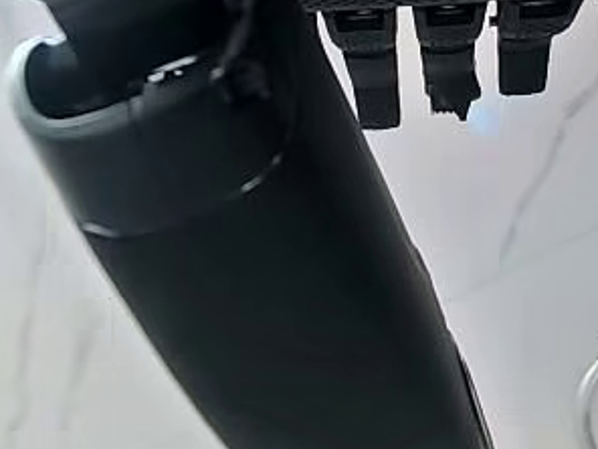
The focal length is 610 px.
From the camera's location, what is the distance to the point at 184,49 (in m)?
0.058

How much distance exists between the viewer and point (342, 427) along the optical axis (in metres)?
0.075

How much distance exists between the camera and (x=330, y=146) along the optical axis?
0.065 m

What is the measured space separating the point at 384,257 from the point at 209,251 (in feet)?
0.065

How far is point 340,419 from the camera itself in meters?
0.074

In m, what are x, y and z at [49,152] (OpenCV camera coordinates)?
(-0.023, -0.007, 0.060)

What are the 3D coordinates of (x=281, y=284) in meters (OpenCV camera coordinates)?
(-0.002, 0.006, 0.067)

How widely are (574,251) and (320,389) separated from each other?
726 millimetres

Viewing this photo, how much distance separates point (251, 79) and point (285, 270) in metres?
0.021

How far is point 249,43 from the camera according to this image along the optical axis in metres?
0.057

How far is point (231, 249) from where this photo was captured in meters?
0.065

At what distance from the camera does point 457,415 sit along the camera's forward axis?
3.13 inches

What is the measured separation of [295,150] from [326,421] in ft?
0.109

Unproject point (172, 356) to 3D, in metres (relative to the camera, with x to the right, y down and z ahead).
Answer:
(-0.014, 0.015, 0.074)

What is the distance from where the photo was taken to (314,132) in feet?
0.207

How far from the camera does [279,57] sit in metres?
0.059
